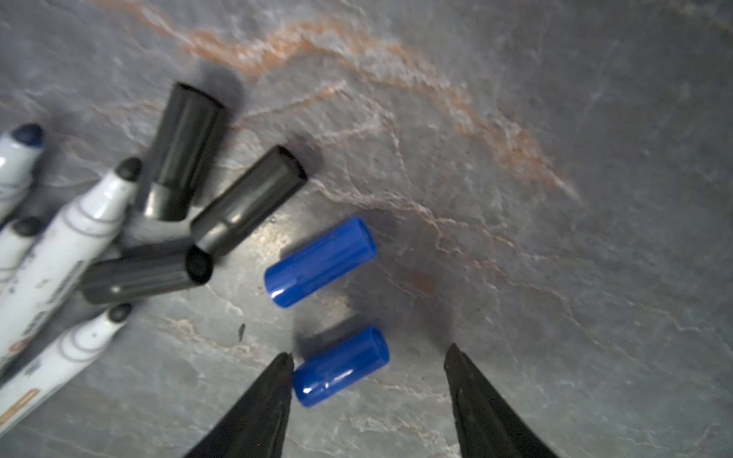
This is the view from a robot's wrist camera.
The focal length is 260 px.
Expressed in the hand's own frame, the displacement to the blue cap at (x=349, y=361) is 0.6 centimetres left, 0.4 centimetres up and 0.1 centimetres back.
